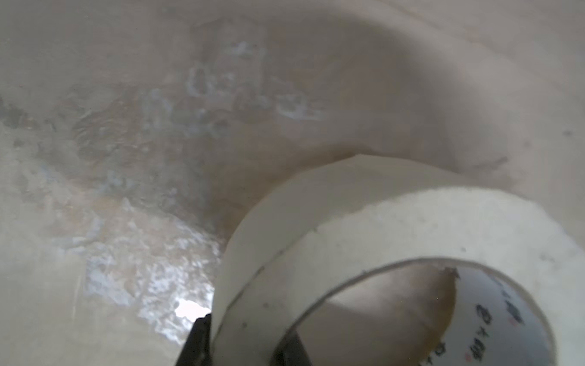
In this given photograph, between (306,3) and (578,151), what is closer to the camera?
(306,3)

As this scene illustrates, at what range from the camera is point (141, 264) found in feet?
0.386

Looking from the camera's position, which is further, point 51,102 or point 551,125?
point 551,125

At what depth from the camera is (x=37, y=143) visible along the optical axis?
0.341 feet

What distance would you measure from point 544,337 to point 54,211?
16.9 centimetres

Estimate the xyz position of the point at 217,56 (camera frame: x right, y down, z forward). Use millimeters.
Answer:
(-29, -45, 106)

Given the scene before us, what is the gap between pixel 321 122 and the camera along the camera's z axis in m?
0.115

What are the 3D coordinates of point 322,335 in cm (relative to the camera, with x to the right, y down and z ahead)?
(1.1, 6.0, 12.8)

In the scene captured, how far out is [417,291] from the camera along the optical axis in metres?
0.131

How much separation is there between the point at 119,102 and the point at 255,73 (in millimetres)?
55

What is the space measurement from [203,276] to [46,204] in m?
0.073

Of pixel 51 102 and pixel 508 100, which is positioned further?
pixel 508 100

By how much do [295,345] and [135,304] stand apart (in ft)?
0.271

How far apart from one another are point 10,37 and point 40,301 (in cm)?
10.5

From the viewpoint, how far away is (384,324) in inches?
5.20

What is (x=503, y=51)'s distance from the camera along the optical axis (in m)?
0.119

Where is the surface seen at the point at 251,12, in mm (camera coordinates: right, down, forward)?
(-15, -59, 104)

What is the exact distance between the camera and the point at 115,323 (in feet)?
0.399

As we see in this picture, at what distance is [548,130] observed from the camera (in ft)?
0.417

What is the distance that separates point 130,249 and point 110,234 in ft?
0.033

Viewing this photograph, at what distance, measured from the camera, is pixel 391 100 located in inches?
4.60
